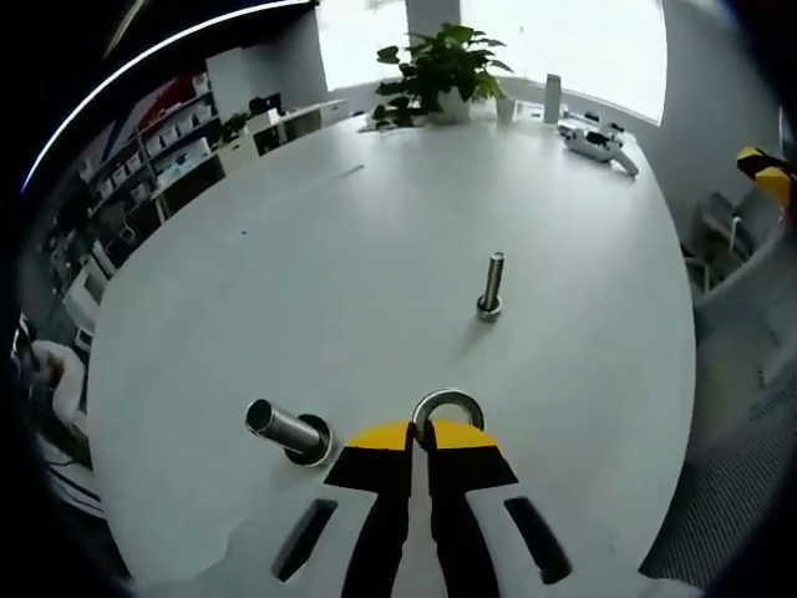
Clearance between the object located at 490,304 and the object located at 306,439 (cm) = 13.3 cm
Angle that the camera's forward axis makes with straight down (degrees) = 42°
